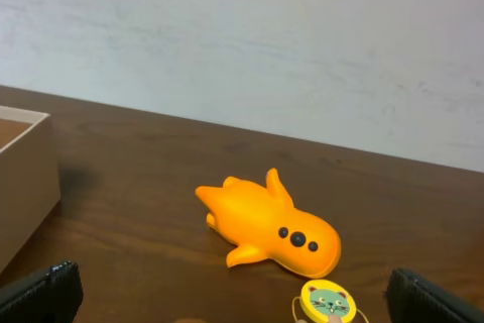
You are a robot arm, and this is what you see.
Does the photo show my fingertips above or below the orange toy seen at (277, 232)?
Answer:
Below
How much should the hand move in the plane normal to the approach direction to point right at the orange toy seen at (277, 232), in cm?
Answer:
Right: 4.2 cm; down: 10.7 cm
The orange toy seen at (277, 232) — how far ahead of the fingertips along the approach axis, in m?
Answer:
0.180 m
